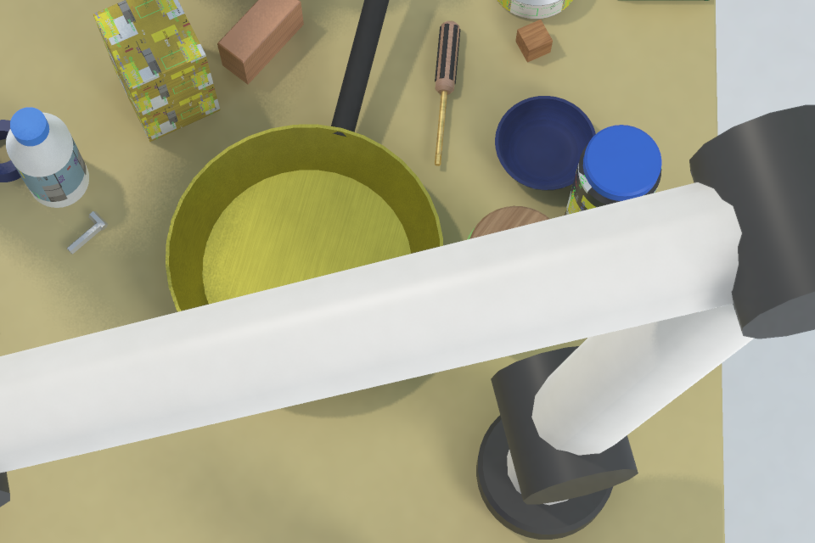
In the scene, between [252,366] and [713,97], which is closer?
[252,366]

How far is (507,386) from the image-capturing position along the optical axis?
3.817 ft

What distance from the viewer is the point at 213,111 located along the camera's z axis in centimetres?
144.8

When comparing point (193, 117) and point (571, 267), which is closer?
point (571, 267)

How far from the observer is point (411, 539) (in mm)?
1329

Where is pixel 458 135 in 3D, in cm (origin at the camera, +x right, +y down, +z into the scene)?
(4.6, -12.5, 144.6)

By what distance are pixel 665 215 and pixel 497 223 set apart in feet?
1.517

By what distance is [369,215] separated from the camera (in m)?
1.417

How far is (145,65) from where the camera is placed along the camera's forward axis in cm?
133.9

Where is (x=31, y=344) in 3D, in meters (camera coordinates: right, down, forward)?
(-0.328, 0.063, 1.382)

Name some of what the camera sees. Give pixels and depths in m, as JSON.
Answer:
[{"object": "bowl", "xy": [542, 142], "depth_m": 1.440}, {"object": "box", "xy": [158, 64], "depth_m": 1.340}]

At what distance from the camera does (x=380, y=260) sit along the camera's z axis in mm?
1403

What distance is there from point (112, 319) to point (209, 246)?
0.349 ft

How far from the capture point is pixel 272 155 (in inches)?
55.68

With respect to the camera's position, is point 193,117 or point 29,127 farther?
point 193,117

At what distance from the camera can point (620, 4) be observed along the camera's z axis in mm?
1489

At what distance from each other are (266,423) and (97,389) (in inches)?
19.15

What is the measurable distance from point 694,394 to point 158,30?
0.557 meters
